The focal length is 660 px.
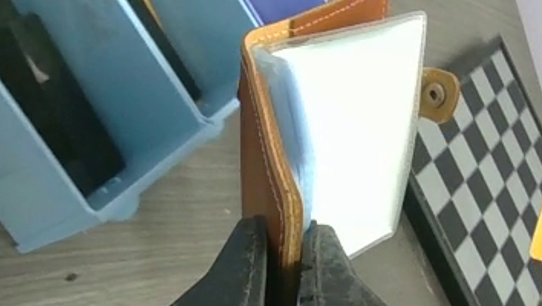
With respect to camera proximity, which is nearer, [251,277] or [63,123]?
[251,277]

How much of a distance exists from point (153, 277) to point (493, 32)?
1.978 ft

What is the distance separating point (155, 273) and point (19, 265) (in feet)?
0.242

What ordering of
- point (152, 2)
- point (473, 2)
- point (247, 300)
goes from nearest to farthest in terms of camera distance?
point (247, 300), point (152, 2), point (473, 2)

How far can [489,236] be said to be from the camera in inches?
22.85

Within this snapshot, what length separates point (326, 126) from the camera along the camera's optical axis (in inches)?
7.43

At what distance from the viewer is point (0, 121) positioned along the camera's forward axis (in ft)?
0.823

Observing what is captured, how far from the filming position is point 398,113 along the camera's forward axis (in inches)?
8.34

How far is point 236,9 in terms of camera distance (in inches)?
13.96

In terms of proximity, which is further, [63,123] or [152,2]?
[152,2]

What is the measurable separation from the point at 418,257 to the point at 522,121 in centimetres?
27.3

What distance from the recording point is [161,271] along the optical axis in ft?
1.153

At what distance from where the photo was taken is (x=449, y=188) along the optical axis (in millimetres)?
554

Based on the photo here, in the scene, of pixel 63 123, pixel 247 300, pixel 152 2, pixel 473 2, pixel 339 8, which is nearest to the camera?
pixel 247 300

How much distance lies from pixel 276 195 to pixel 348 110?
0.072 metres

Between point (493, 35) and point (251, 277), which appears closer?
point (251, 277)

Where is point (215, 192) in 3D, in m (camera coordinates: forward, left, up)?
(0.396, 0.033, -0.023)

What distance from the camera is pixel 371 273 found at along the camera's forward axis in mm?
479

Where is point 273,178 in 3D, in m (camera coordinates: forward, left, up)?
(0.132, -0.001, -0.005)

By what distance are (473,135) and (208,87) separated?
0.325m

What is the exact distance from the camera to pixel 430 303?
523 mm

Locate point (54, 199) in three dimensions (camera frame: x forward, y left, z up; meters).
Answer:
(0.260, 0.084, -0.018)

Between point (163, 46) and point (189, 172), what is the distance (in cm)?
7.3
